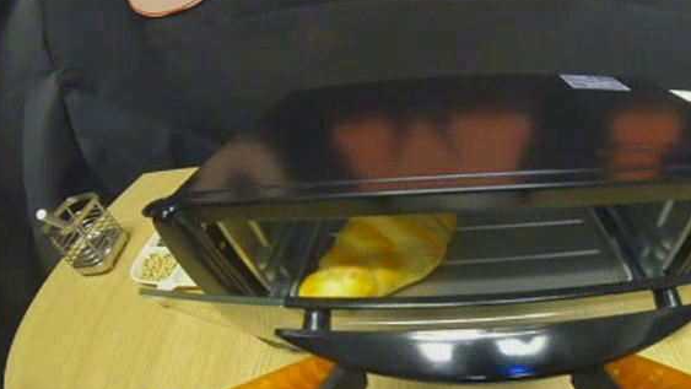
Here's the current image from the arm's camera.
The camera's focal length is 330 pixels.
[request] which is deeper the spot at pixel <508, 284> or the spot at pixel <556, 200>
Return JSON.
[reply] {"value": "spot at pixel <508, 284>"}
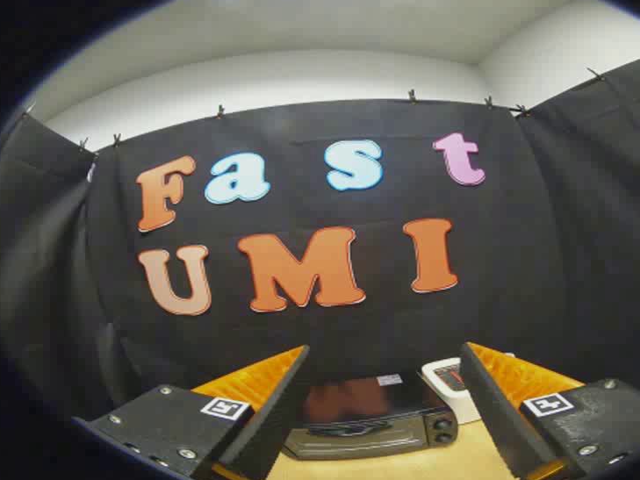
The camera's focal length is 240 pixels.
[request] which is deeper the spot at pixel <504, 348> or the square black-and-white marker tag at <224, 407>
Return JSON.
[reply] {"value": "spot at pixel <504, 348>"}
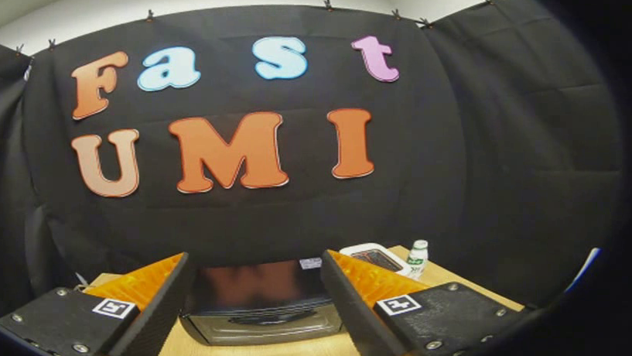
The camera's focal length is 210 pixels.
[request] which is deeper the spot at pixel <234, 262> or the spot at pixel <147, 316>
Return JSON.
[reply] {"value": "spot at pixel <234, 262>"}
